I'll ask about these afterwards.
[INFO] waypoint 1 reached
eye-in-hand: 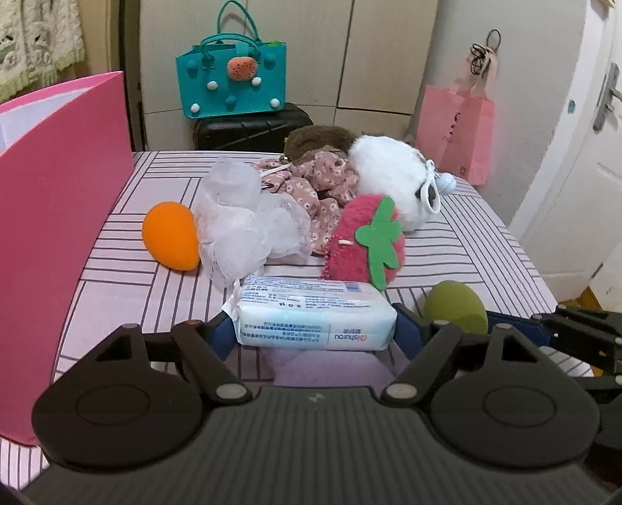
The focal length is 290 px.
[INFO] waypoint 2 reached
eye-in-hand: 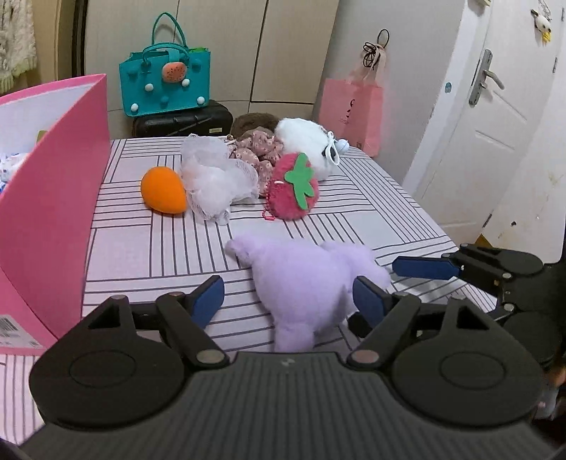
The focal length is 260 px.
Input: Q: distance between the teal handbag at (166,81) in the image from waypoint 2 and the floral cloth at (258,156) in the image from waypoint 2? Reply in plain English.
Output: Roughly 618 mm in a straight line.
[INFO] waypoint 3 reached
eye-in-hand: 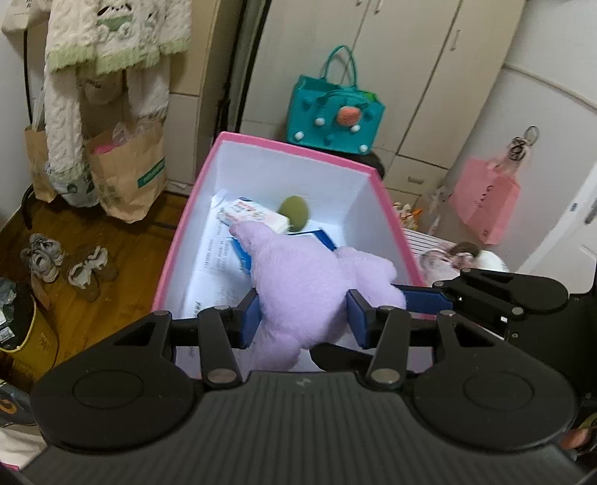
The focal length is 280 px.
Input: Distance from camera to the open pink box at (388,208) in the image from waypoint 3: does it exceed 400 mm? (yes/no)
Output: No
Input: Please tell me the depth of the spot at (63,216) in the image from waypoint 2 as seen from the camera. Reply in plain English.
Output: 127 mm, roughly.
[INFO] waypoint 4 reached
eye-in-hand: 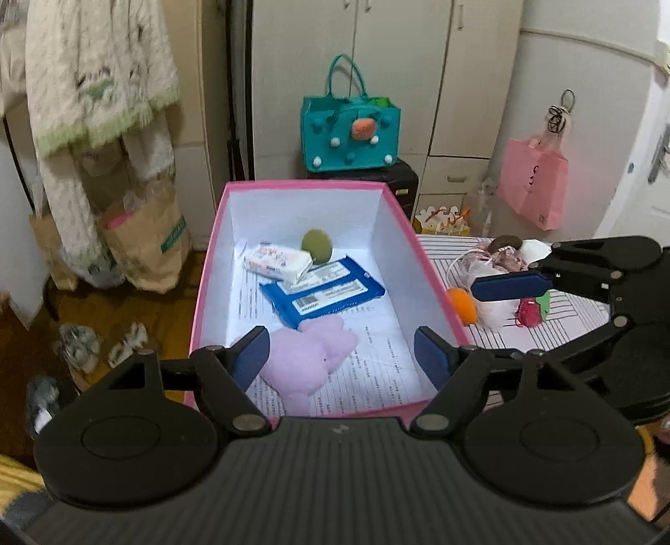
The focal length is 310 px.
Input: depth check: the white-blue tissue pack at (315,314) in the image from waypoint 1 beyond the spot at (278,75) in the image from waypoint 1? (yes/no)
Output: No
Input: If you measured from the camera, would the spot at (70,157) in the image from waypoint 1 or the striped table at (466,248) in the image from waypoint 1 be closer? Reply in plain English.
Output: Pretty sure it's the spot at (70,157) in the image from waypoint 1.
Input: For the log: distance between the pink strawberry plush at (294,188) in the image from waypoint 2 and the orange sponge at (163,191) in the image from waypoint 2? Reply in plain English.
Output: Somewhere around 120 mm.
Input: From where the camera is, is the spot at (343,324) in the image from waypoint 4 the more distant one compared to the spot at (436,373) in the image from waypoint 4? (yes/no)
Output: Yes
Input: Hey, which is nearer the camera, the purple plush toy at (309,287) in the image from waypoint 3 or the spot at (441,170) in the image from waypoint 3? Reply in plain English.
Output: Should be the purple plush toy at (309,287) in the image from waypoint 3.
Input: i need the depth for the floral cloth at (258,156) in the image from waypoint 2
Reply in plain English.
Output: Maybe 295 mm.
